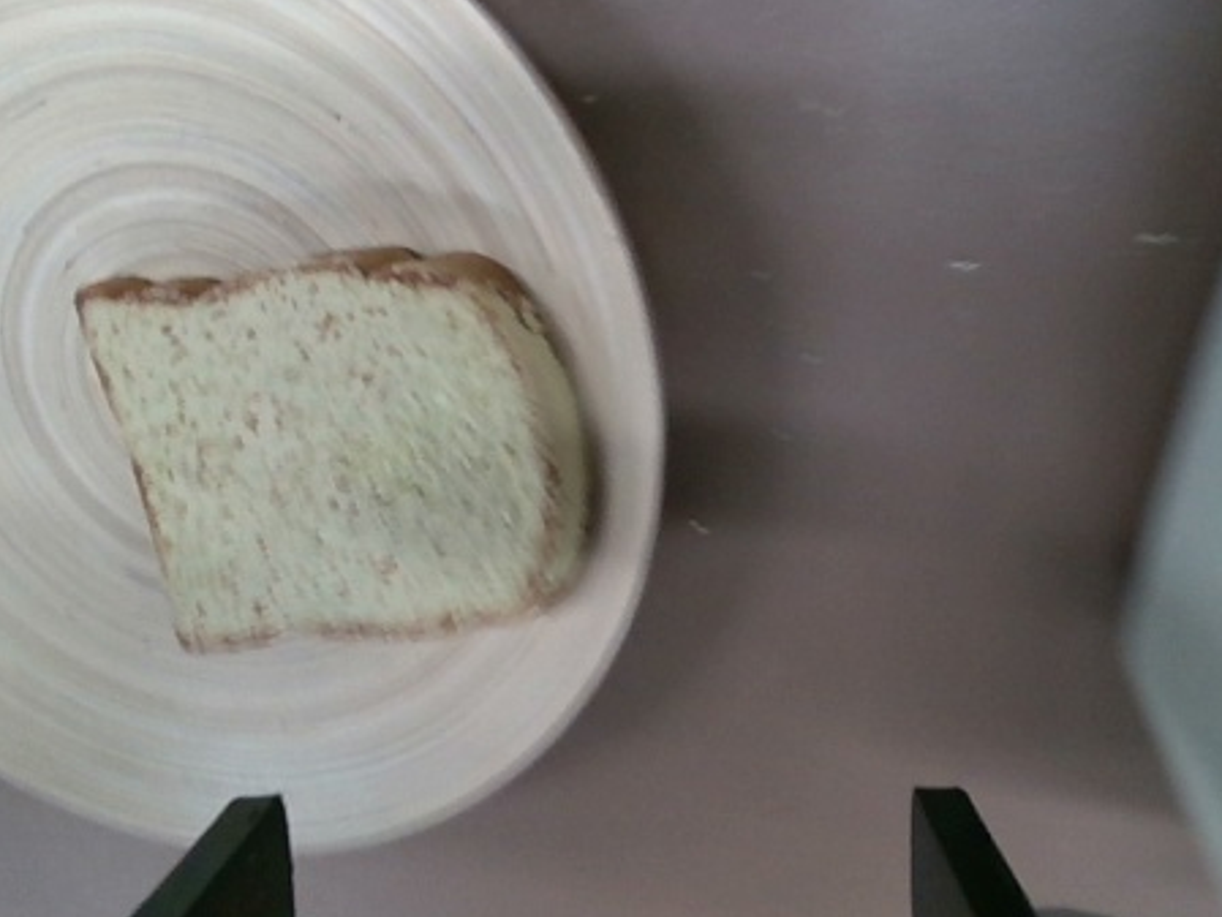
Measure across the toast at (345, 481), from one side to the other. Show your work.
Actual size ≈ 11.1 cm
Edges: (317, 262), (365, 638)
Apparent size = sqrt((365 - 317)^2 + (638 - 262)^2) = 379 px
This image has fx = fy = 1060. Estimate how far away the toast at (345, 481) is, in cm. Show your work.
Depth = focal length * actual size / apparent size = 1060 * 11.1 / 379 = 31.0 cm
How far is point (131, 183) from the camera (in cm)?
30.1
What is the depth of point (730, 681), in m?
0.34
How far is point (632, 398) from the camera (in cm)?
27.2
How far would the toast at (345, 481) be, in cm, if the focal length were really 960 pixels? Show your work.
Depth = focal length * actual size / apparent size = 960 * 11.1 / 379 = 28.1 cm
